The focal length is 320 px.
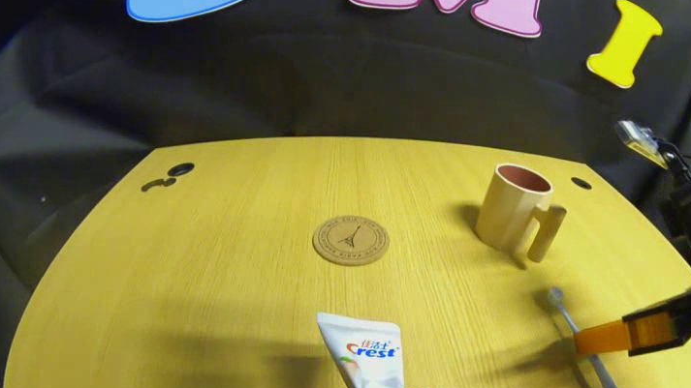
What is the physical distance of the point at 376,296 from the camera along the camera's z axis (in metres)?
0.294

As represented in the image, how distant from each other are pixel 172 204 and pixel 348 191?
0.283 metres

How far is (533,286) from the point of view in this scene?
303 millimetres

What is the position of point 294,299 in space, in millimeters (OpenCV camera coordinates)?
(-53, 116, 288)

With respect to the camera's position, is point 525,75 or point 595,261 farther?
point 525,75

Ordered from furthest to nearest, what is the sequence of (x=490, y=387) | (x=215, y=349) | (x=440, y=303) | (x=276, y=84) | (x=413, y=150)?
1. (x=413, y=150)
2. (x=276, y=84)
3. (x=440, y=303)
4. (x=215, y=349)
5. (x=490, y=387)

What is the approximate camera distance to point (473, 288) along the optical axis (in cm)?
30.4

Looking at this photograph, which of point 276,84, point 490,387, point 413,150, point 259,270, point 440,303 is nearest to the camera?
point 490,387

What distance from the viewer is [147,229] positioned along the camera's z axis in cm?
38.6

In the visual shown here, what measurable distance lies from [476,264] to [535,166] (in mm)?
415

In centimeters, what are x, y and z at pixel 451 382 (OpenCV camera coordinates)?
(8.6, 17.7, 20.2)

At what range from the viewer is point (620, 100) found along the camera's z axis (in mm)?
502

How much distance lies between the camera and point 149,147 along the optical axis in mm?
621

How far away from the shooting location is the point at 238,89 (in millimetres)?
562

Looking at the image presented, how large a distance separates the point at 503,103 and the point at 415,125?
0.198m

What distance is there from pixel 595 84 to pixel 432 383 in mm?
747

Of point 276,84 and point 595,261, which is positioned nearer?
point 595,261

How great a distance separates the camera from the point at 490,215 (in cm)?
36.5

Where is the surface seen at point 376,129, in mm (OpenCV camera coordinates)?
(61, -157, 641)

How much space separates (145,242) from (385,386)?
0.389m

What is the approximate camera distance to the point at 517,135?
624 millimetres

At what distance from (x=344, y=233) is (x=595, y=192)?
1.966 ft

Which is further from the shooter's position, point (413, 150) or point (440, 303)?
point (413, 150)
